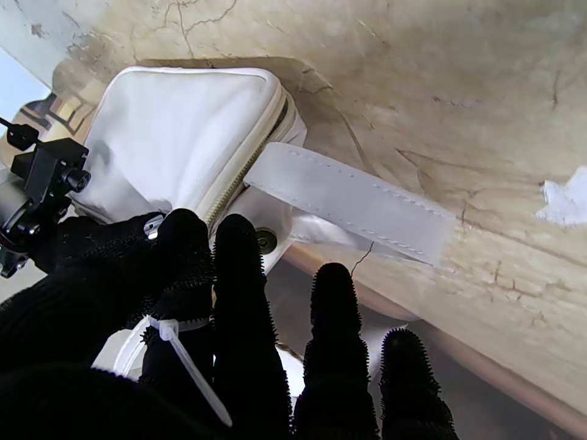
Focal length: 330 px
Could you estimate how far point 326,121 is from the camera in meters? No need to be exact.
0.22 meters.
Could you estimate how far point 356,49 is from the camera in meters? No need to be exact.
0.16 meters.
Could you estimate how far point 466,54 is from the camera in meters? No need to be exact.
0.13 meters.
